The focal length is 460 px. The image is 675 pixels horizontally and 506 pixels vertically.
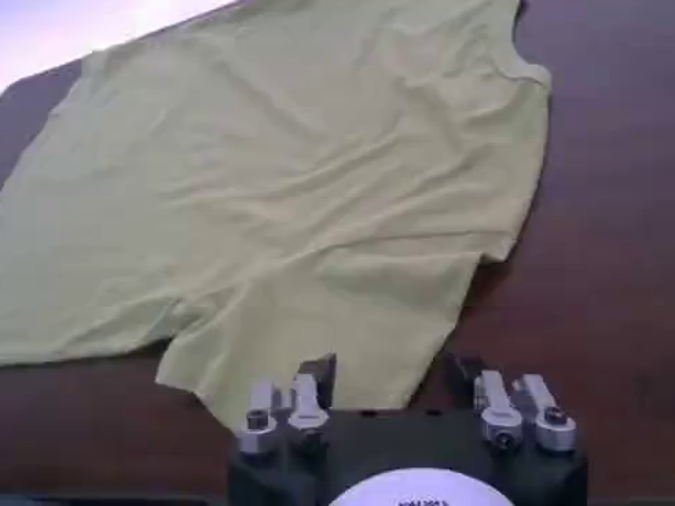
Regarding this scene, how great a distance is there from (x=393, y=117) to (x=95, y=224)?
26.6 centimetres

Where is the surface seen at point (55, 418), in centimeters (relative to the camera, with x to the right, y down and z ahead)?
(-18.0, 10.6, 30.2)

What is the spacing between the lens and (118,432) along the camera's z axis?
0.28 m

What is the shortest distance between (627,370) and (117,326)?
31.1 centimetres

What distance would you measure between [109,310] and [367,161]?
0.696 feet

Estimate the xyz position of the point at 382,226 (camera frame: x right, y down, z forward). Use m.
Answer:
(0.029, -0.017, 0.286)

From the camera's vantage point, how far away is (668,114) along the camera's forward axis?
0.26m

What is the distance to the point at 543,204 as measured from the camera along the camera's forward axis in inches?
10.04

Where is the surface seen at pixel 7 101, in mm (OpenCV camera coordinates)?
(-425, -196, 623)

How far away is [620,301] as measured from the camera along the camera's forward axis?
210 mm

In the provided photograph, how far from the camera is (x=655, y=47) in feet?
0.94

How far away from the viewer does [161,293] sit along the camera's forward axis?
326 mm

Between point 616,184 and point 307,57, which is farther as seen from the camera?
point 307,57

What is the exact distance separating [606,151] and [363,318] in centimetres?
17.4

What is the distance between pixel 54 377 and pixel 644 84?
1.427ft

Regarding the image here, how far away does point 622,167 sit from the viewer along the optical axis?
0.817 feet

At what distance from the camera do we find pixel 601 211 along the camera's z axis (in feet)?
0.79

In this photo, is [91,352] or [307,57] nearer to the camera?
[91,352]

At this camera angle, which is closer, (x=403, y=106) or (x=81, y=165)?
(x=403, y=106)

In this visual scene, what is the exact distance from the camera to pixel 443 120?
1.041 feet

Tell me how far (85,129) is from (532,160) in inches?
17.80

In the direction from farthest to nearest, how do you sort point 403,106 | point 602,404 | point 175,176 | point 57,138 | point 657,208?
point 57,138
point 175,176
point 403,106
point 657,208
point 602,404

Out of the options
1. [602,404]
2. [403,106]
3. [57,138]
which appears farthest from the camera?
[57,138]
